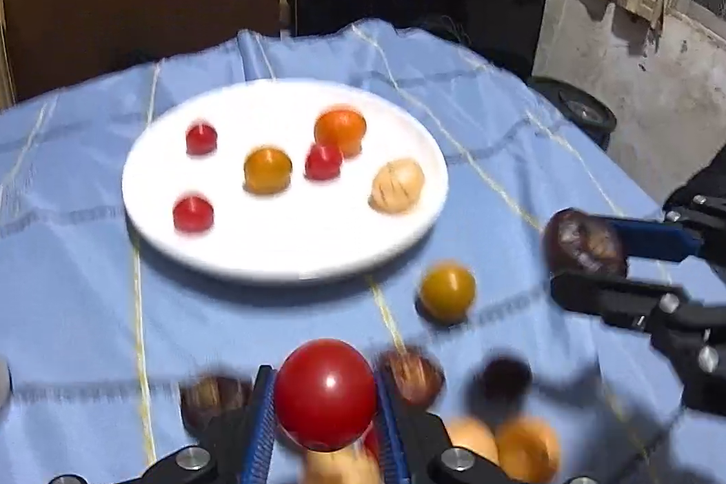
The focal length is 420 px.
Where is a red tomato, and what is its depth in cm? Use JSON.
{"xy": [323, 398], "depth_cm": 10.2}
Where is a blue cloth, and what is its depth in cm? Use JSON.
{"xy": [97, 326], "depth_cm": 25.0}
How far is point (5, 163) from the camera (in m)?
0.366
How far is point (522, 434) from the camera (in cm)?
19.2
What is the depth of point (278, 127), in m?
0.392
